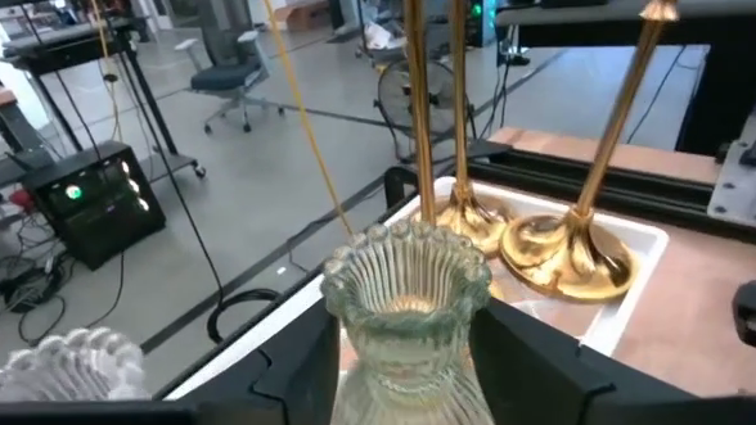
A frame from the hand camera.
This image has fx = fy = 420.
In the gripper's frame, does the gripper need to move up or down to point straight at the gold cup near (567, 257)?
Down.
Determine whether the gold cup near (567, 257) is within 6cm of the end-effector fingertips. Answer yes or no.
No.
